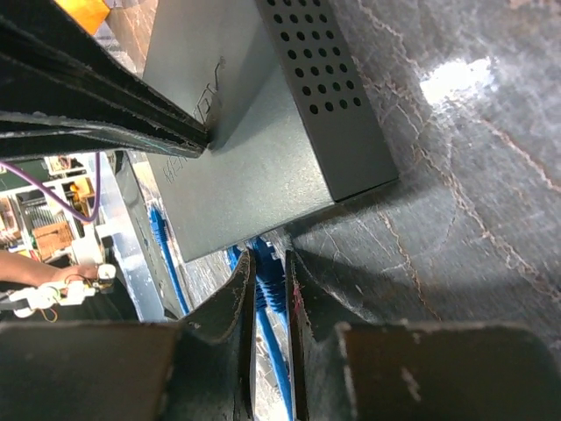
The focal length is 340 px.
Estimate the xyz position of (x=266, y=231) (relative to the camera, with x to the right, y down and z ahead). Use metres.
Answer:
(-0.004, 0.007, 0.115)

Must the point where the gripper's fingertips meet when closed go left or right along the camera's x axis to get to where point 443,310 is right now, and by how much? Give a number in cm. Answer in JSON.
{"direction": "right", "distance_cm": 4.8}

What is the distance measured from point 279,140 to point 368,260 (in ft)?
0.17

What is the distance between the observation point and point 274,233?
16.1cm

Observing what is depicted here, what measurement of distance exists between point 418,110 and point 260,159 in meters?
0.04

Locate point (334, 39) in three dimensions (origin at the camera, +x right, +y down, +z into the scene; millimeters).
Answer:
(15, -47, 93)

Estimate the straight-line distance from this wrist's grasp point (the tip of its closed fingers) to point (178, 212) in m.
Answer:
0.07

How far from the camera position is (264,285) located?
141 mm

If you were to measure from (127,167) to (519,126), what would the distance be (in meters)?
0.43

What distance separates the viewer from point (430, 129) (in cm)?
8.2

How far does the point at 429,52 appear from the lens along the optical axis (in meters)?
0.08

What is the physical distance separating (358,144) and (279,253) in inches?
3.38

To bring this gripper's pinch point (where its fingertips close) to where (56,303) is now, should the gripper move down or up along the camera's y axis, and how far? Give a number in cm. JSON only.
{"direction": "down", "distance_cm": 21.6}

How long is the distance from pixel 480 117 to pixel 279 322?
0.474 feet

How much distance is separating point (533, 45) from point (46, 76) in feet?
0.34

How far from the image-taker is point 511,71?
65 mm

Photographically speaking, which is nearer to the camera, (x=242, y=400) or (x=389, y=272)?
(x=242, y=400)

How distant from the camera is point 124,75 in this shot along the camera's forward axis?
0.318 ft

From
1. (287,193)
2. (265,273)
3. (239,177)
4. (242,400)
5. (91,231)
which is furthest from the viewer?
(91,231)

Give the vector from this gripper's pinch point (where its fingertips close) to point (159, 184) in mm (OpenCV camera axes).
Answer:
(-71, -37, 59)

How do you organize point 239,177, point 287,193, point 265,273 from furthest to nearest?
point 265,273
point 239,177
point 287,193

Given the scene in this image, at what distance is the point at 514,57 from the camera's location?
6.4cm

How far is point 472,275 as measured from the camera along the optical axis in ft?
0.28

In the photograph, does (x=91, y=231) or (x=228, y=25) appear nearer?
(x=228, y=25)

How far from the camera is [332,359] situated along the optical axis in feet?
0.14

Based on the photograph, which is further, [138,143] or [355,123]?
[138,143]

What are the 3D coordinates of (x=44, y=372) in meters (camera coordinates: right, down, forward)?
(-0.022, 0.015, 0.031)
